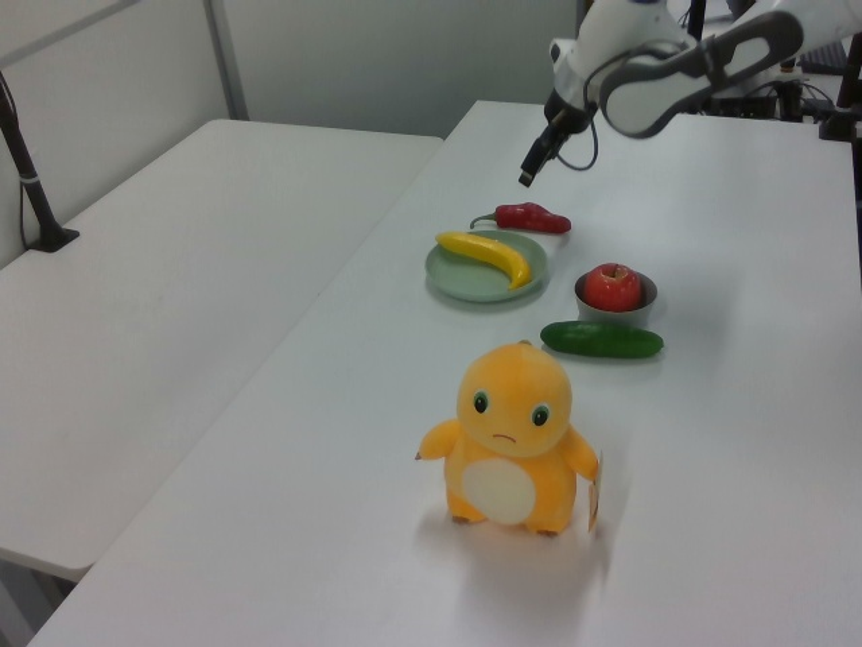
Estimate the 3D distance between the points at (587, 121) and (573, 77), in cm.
8.8
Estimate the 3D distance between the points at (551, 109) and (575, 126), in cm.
4.3
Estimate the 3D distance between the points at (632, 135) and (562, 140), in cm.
20.2
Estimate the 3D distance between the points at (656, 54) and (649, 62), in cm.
2.9
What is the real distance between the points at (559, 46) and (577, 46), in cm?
6.8
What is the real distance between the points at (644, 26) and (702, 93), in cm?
14.2
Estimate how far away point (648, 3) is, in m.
1.058
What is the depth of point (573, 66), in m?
1.154
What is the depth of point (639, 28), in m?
1.081
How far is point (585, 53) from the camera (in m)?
1.131
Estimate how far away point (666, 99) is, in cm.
102.3
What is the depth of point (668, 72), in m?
1.007
